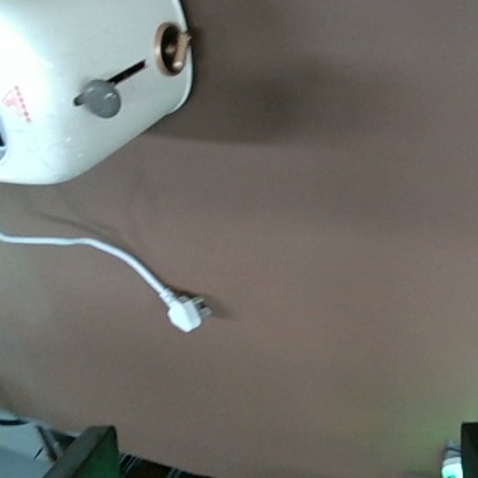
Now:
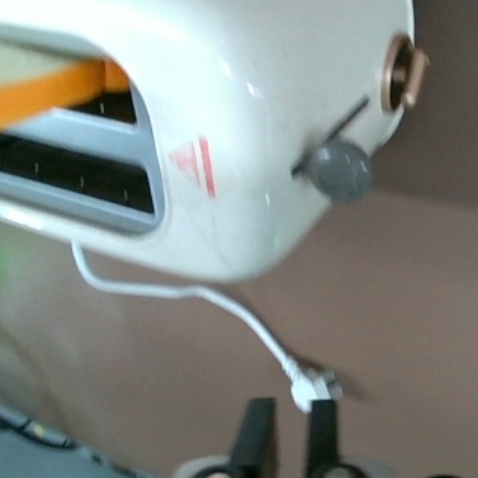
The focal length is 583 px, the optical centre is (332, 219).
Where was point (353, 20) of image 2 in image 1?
[119, 13]
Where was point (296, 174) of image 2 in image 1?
[78, 104]
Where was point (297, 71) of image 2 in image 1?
[68, 42]
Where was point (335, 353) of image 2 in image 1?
[201, 282]
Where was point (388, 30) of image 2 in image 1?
[157, 21]
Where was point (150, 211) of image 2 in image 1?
[1, 144]
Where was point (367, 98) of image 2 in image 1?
[143, 64]
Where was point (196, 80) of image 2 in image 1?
[4, 50]
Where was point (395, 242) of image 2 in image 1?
[217, 179]
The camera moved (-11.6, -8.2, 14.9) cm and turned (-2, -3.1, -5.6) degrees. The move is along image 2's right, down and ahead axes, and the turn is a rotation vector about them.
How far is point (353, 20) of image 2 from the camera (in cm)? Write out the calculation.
Same point in image 1: (119, 13)
Lens distortion: small
With the camera's turn undone = (119, 13) rotated by (2, 3.1, 5.6) degrees = (173, -25)
Shift in x = 173 − 353 = -180 px
Pixels from centre = 173 − 332 = -159 px
Depth = (focal length × move right − pixels from centre × move ahead) / shift = (583 × (-11.6) − (-159) × 14.9) / (-180) = (-6762.8 − (-2369.1)) / (-180) = -4393.7 / (-180) = 24.4 cm
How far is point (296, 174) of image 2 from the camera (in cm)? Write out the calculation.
Same point in image 1: (78, 104)
Lens distortion: small
With the camera's turn undone = (78, 104) rotated by (2, 3.1, 5.6) degrees = (126, 63)
Shift in x = 126 − 296 = -170 px
Pixels from centre = 126 − 332 = -206 px
Depth = (focal length × move right − pixels from centre × move ahead) / shift = (583 × (-11.6) − (-206) × 14.9) / (-170) = (-6762.8 − (-3069.4)) / (-170) = -3693.4 / (-170) = 21.7 cm
